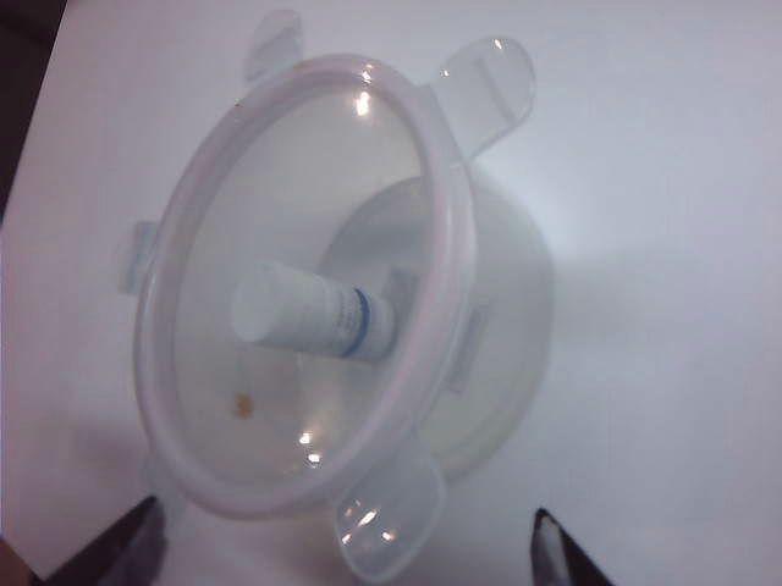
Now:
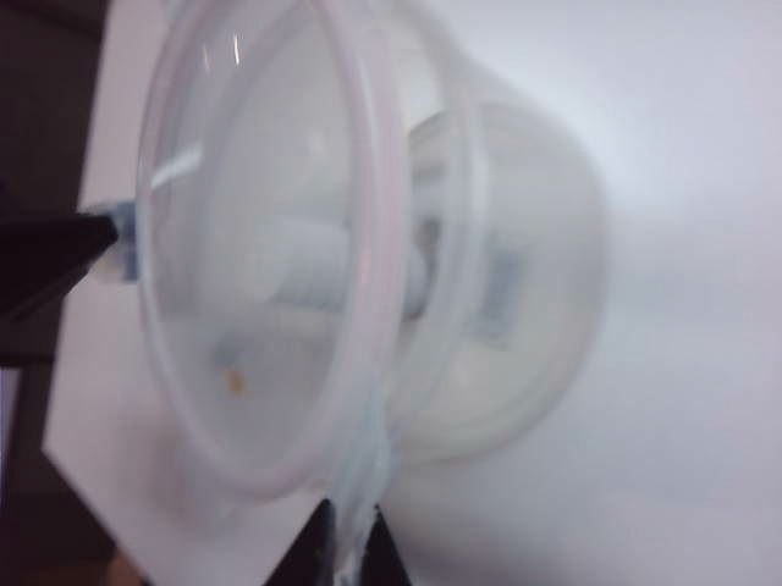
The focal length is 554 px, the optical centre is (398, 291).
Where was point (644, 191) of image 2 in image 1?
[560, 247]
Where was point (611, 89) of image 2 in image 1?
[537, 166]
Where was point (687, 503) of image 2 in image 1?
[588, 494]
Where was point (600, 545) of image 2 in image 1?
[519, 534]
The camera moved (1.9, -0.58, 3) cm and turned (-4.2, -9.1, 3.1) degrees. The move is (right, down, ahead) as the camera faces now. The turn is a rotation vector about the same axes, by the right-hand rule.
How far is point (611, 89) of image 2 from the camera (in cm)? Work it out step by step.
Same point in image 1: (537, 166)
Lens distortion: small
With the camera's turn undone = (537, 166) rotated by (4.2, 9.1, -3.1) degrees = (630, 104)
Disparity in x = 630 − 611 = 19 px
Pixels from centre = 630 − 398 = 232 px
Depth = (focal length × move right − pixels from centre × move ahead) ÷ disparity = (554 × 1.9 − 232 × 3) ÷ 19 = (1052.6 − 696) ÷ 19 = 356.6 ÷ 19 = 18.8 cm
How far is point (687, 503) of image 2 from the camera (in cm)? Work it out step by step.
Same point in image 1: (588, 494)
Lens distortion: small
With the camera's turn undone = (588, 494) rotated by (4.2, 9.1, -3.1) degrees = (697, 448)
Disparity in y = 448 − 503 = -55 px
Pixels from centre = 448 − 291 = 157 px
Depth = (focal length × move down − pixels from centre × move ahead) ÷ disparity = (554 × (-0.58) − 157 × 3) ÷ (-55) = (-321.32 − 471) ÷ (-55) = -792.32 ÷ (-55) = 14.4 cm
